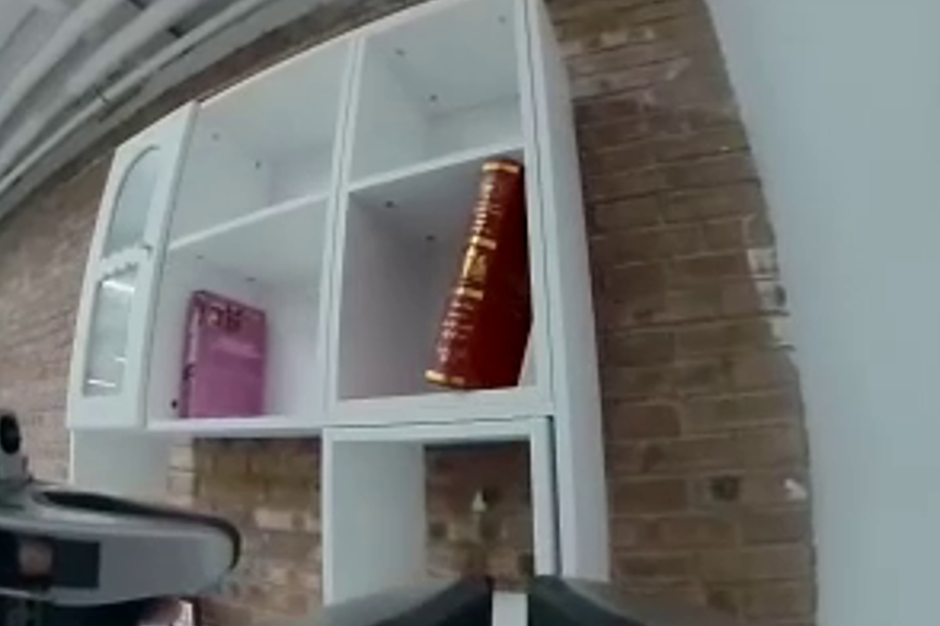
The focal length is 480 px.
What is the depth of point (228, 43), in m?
1.348
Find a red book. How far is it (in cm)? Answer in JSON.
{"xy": [484, 279], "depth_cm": 52.3}
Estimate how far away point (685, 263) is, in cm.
76.1
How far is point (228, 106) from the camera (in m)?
0.807
